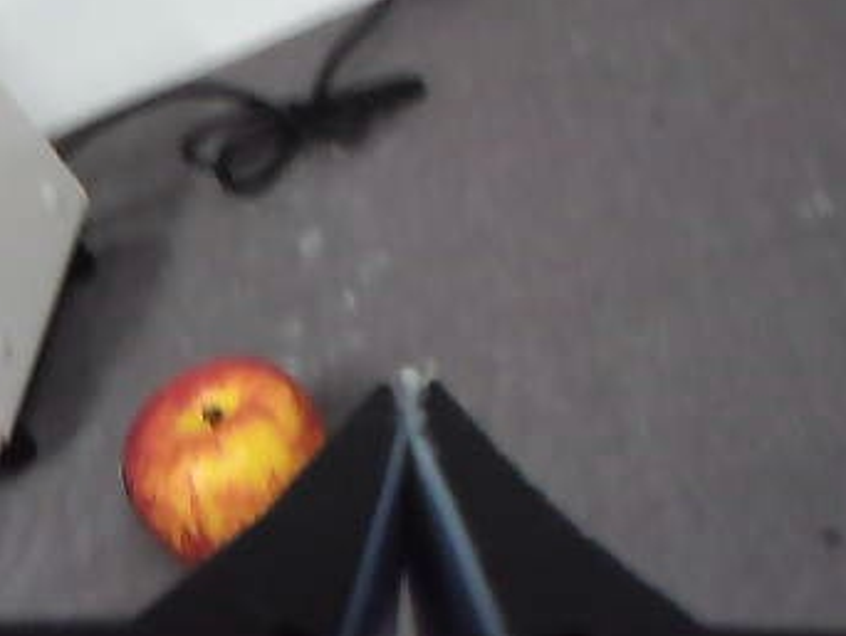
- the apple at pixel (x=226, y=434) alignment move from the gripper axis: 6.4 cm left and 14.6 cm down
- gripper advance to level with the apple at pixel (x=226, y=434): 21.6 cm
